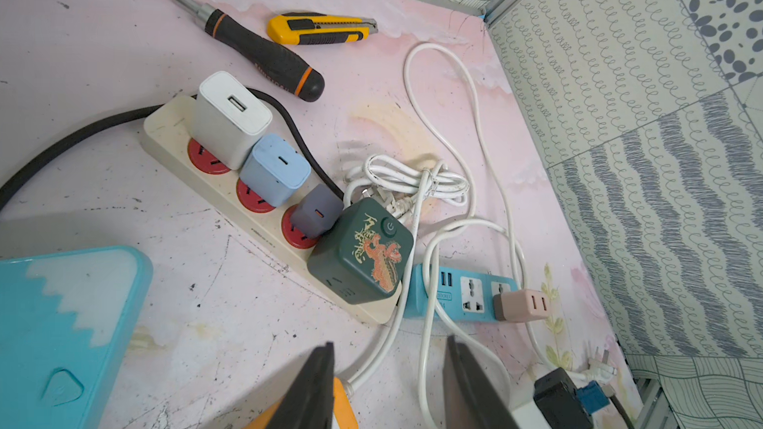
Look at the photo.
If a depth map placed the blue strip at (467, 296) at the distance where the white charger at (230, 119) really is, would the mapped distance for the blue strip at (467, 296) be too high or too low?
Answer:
Too low
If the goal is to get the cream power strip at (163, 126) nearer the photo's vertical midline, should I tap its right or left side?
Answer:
Left
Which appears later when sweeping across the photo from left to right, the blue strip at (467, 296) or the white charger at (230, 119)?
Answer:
The blue strip
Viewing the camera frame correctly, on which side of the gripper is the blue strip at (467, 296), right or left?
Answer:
Right
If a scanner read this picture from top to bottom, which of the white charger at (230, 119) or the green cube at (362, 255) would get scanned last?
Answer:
The green cube
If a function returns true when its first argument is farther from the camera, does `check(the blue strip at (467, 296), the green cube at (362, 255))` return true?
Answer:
Yes
